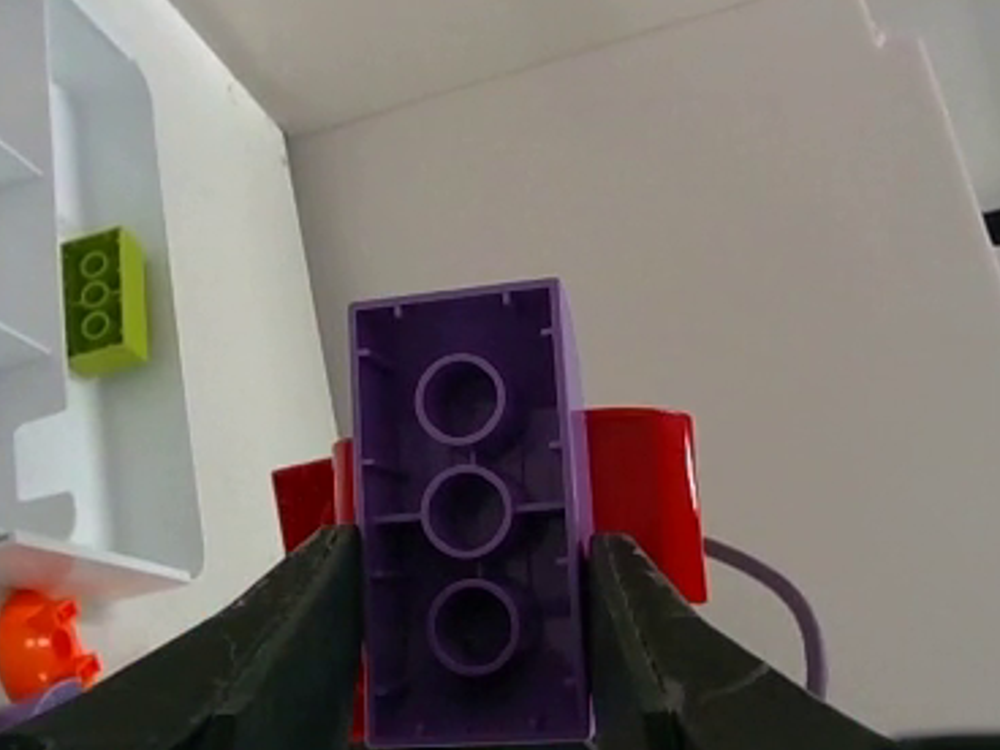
The real-world length of the lego located at <468, 447> comes to approximately six centimetres.
From the image, the width of the lego located at <468, 447> is estimated at three centimetres.
